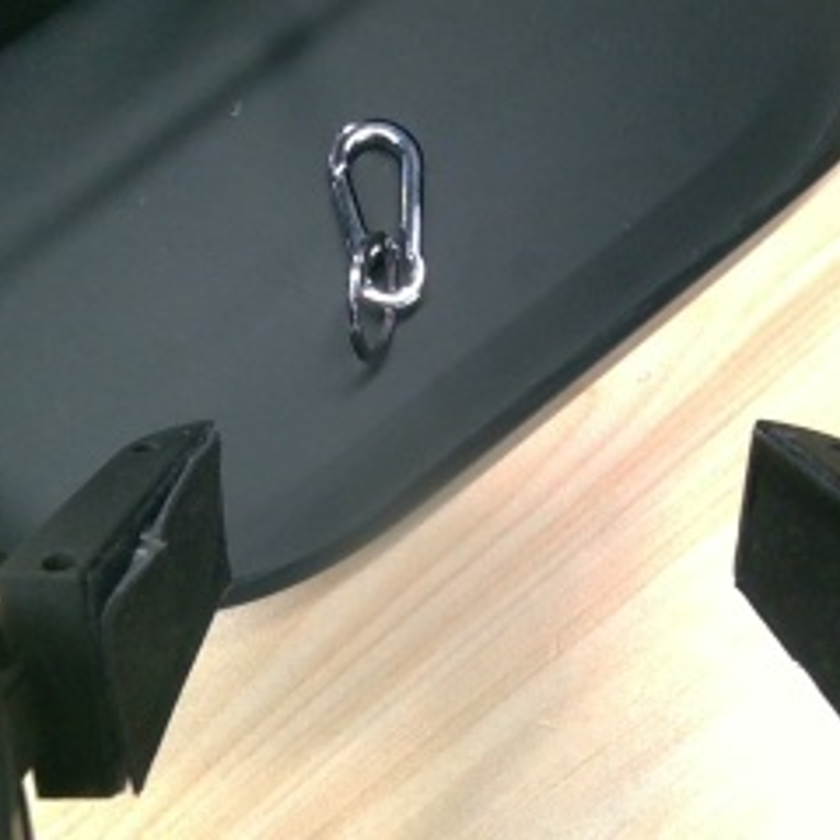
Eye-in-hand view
Guess the length of the small silver carabiner. Answer in metres. Roughly is fine. -> 0.06 meters
Judging by the image, how wide do you think the small silver carabiner is in metres? Roughly is fine. -> 0.02 meters
